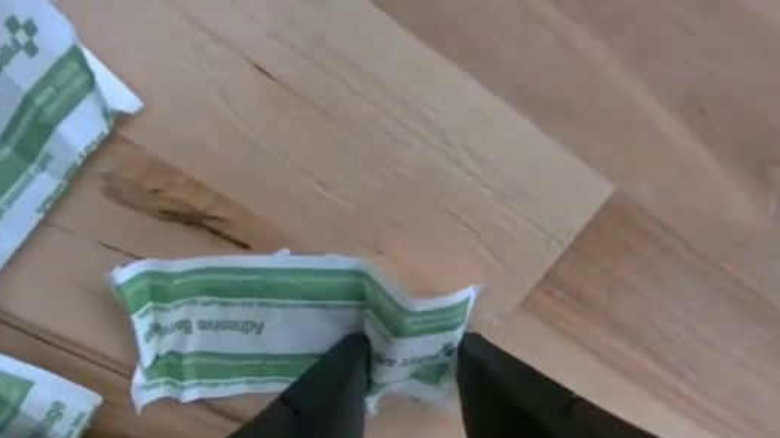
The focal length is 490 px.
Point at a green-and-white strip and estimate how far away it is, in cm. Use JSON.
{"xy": [257, 337], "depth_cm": 8.7}
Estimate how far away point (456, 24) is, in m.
0.069
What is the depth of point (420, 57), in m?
0.068
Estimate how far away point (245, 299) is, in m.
0.084
